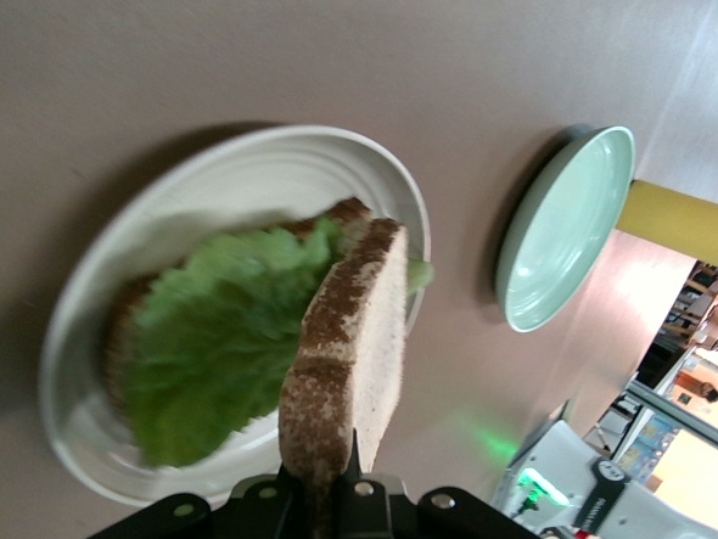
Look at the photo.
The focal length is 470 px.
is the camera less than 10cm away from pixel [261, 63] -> No
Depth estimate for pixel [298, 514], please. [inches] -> Around 5in.
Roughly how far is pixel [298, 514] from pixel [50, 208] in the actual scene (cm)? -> roughly 13cm
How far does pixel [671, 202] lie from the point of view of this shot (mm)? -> Its depth is about 533mm.
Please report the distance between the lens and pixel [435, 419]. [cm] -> Roughly 48cm.
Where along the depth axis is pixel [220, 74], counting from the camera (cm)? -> Around 18cm.
